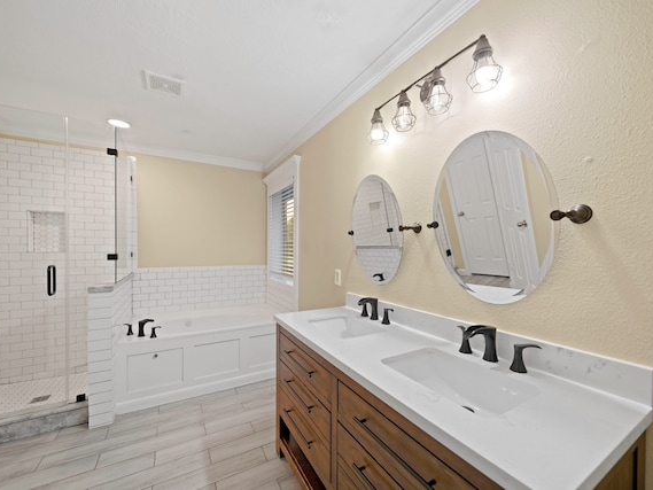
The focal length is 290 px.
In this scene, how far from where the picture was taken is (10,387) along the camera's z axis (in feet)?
8.64

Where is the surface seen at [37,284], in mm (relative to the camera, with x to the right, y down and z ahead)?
(-2644, 357, 2732)

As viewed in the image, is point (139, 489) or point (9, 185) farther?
point (9, 185)

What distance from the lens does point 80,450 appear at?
1987 mm

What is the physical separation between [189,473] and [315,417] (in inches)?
40.7

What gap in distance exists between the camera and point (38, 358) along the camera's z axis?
2792mm

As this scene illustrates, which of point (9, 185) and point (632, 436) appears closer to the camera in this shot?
point (632, 436)

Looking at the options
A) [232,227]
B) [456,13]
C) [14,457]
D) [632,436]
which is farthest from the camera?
[232,227]

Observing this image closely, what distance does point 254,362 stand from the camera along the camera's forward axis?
2.99 m

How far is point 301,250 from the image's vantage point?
2987 mm

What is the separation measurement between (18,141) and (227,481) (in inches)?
133

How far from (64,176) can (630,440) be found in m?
4.08

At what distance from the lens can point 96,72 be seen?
1994mm

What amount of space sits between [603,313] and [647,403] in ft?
0.82

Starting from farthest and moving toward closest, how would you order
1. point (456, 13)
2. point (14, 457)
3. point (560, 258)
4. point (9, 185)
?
point (9, 185) > point (14, 457) > point (456, 13) > point (560, 258)

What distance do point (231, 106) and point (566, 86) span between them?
2.26m

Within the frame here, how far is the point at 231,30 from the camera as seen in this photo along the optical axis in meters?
1.58

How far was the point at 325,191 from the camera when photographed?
252cm

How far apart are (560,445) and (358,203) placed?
5.41 ft

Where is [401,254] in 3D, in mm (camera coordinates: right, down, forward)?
(440, 54, 1687)

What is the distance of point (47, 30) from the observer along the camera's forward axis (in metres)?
1.61

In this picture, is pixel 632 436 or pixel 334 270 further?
pixel 334 270

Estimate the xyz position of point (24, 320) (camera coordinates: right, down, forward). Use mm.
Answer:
(-2786, 701, 2762)
